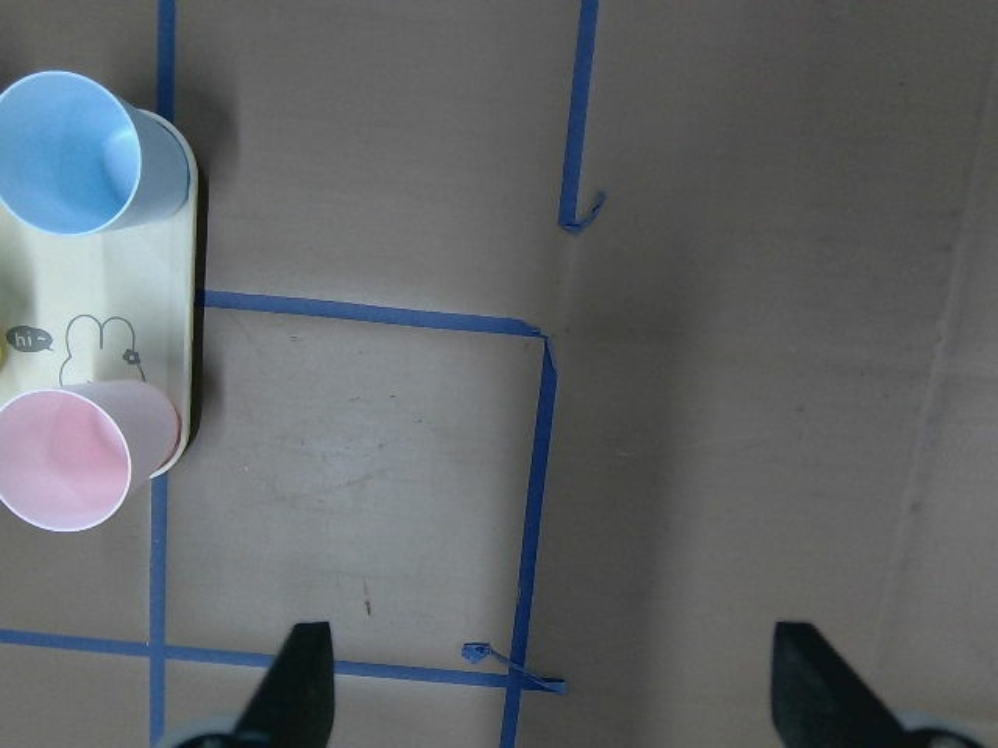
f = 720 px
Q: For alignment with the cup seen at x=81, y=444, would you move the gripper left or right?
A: Left, I think.
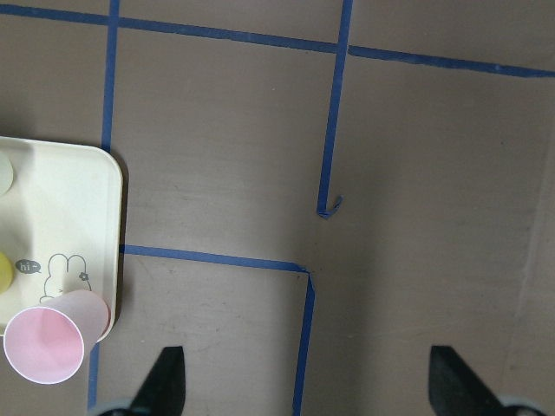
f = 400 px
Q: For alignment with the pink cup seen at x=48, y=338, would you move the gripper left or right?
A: Left, I think.
